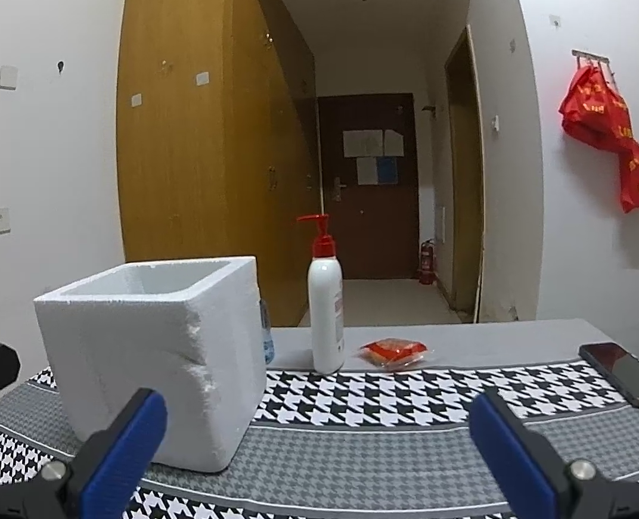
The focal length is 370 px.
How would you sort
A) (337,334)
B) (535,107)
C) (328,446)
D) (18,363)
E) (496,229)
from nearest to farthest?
1. (18,363)
2. (328,446)
3. (337,334)
4. (535,107)
5. (496,229)

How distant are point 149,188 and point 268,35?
1297 mm

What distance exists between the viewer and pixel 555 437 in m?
0.271

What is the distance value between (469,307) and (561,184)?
71.40 inches

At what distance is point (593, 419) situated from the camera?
28.0 centimetres

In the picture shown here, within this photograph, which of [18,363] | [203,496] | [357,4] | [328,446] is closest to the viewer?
[18,363]

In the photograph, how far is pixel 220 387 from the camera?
0.277 metres

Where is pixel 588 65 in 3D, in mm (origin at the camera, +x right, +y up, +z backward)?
(1107, 834, -1045)

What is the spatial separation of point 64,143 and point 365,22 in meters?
2.830

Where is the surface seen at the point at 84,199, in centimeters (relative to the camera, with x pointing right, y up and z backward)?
(-101.3, 27.7, -133.9)

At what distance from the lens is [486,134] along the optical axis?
72.70 inches

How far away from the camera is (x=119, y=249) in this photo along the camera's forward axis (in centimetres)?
159.2

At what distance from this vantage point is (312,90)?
352.9 cm

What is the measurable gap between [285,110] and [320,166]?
1.458 m

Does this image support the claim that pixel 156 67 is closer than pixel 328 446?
No

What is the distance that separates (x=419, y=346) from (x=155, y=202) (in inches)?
57.65

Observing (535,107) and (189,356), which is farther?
(535,107)

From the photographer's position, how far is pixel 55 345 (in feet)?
0.860

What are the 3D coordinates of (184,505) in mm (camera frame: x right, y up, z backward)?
(-109, -195, -229)

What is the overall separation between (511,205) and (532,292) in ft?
1.485

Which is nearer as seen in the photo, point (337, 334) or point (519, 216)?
point (337, 334)

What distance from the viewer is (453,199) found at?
2.769 metres

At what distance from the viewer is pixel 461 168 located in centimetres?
266.4
